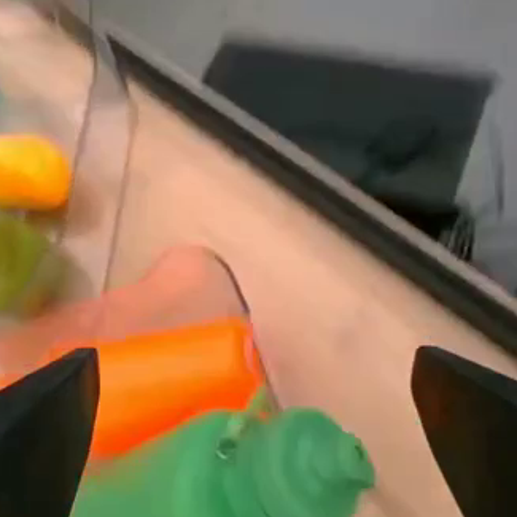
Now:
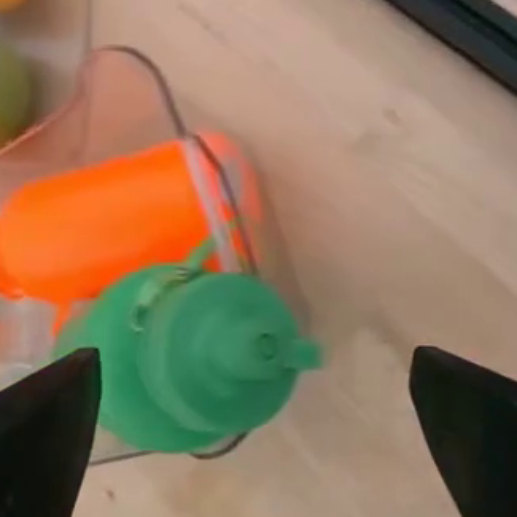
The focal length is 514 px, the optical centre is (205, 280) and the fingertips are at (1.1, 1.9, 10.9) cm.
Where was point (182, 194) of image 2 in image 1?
[233, 358]
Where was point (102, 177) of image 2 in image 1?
[149, 343]
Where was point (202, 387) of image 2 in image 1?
[309, 490]
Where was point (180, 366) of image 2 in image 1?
[292, 474]
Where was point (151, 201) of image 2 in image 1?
[204, 362]
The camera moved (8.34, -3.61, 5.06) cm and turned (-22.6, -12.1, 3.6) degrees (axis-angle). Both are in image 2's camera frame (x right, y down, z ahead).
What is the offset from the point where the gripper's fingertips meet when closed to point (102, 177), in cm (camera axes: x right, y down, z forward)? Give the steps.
Same point in image 1: (149, 343)
Lens distortion: small
Corrected for the turn = (149, 343) rotated by (22.6, 12.1, -3.6) degrees = (257, 136)
Parallax in x = 257 - 102 = 155 px
Pixels from centre = 257 - 205 = 52 px
Depth = (focal length · move right - pixels from centre · move ahead) / parallax = (514 · 8.34 - 52 · 5.06) / 155 = (4286.76 - 263.12) / 155 = 4023.64 / 155 = 26.0 cm
Right of the camera = (x - centre x) · depth / focal length = (102 - 205) · 26.0 / 514 = -5.2 cm
Down from the camera = (y - centre y) · depth / focal length = (177 - 280) · 26.0 / 514 = -5.2 cm
Offset = (right, down, depth) - fingertips = (-5.2, -5.2, 26.0) - (1.1, 1.9, 10.9) = (-6.3, -7.1, 15.1) cm
Between the fingers? no
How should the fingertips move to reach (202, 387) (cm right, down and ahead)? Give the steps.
Same point in image 1: (309, 490)
Lens distortion: small
Corrected for the turn = (309, 490) rotated by (22.6, 12.1, -3.6) degrees = (424, 272)
Parallax in x = 424 - 202 = 222 px
Pixels from centre = 424 - 205 = 219 px
Depth = (focal length · move right - pixels from centre · move ahead) / parallax = (514 · 8.34 - 219 · 5.06) / 222 = (4286.76 - 1108.14) / 222 = 3178.62 / 222 = 14.3 cm
Right of the camera = (x - centre x) · depth / focal length = (202 - 205) · 14.3 / 514 = -0.1 cm
Down from the camera = (y - centre y) · depth / focal length = (387 - 280) · 14.3 / 514 = 3.0 cm
Offset = (right, down, depth) - fingertips = (-0.1, 3.0, 14.3) - (1.1, 1.9, 10.9) = (-1.2, 1.1, 3.4) cm
Between the fingers? no
